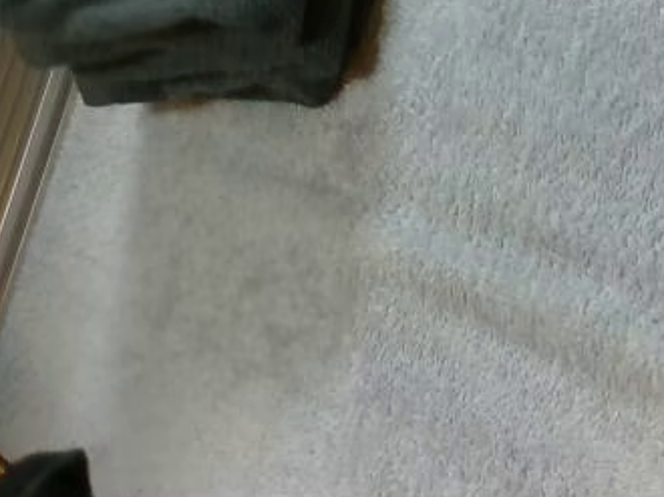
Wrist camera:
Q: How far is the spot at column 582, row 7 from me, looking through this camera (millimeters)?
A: 423 mm
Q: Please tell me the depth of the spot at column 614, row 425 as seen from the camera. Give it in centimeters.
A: 37.4 cm
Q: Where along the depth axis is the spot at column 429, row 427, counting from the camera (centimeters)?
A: 43.2 cm
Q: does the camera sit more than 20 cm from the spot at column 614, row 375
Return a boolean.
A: true
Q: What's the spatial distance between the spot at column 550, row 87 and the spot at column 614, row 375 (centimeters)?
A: 10.8 cm
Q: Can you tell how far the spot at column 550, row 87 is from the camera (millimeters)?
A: 426 mm
